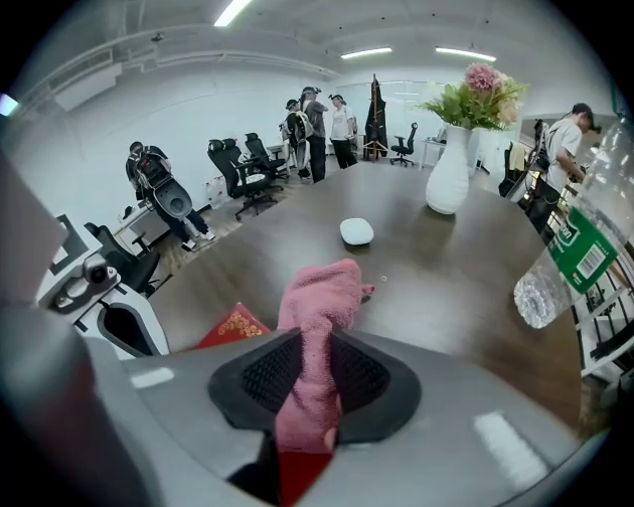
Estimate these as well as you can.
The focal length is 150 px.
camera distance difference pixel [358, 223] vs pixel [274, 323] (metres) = 0.084
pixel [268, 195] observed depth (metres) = 2.320
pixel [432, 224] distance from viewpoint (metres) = 0.283
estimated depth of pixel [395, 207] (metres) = 0.347
